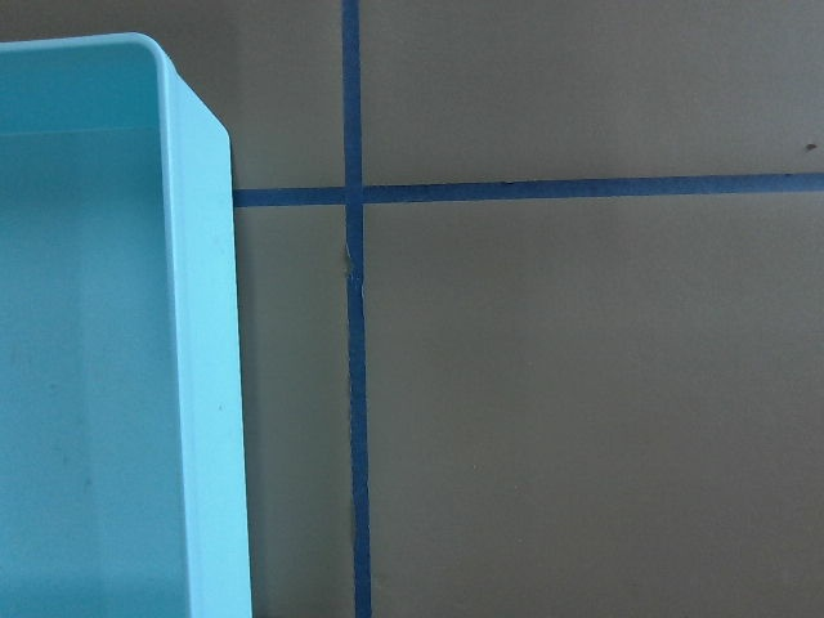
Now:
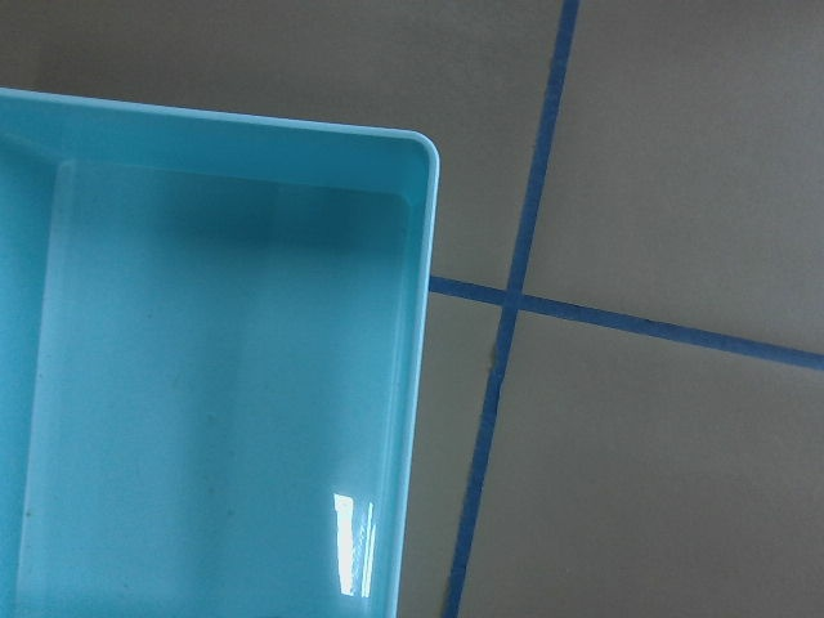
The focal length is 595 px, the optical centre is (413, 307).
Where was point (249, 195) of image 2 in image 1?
[53, 146]
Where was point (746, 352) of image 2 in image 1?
[620, 193]
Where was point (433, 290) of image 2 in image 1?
[267, 204]
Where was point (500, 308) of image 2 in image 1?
[342, 206]
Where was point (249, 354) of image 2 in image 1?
[92, 312]
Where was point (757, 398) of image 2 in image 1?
[644, 241]
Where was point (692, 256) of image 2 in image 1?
[538, 102]
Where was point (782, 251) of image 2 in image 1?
[638, 73]
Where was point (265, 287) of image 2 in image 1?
[92, 239]
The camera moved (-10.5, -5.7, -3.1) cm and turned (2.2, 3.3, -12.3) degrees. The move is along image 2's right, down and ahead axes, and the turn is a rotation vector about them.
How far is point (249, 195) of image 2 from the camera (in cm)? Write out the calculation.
Match in image 1: (53, 146)
Lens distortion: small
Without the rotation = (53, 146) rotated by (-2.2, -3.3, 12.3) degrees = (51, 87)
Parallax in x = 51 − 249 = -198 px
Pixels from centre = 51 − 413 = -362 px
Depth = (focal length × move right − pixels from centre × move ahead) ÷ parallax = (595 × (-10.5) − (-362) × (-3.1)) ÷ (-198) = (-6247.5 − 1122.2) ÷ (-198) = -7369.7 ÷ (-198) = 37.2 cm
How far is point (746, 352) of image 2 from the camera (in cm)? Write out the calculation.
Match in image 1: (620, 193)
Lens distortion: small
Without the rotation = (620, 193) rotated by (-2.2, -3.3, 12.3) degrees = (598, 260)
Parallax in x = 598 − 746 = -148 px
Pixels from centre = 598 − 413 = 185 px
Depth = (focal length × move right − pixels from centre × move ahead) ÷ parallax = (595 × (-10.5) − 185 × (-3.1)) ÷ (-148) = (-6247.5 − (-573.5)) ÷ (-148) = -5674 ÷ (-148) = 38.3 cm
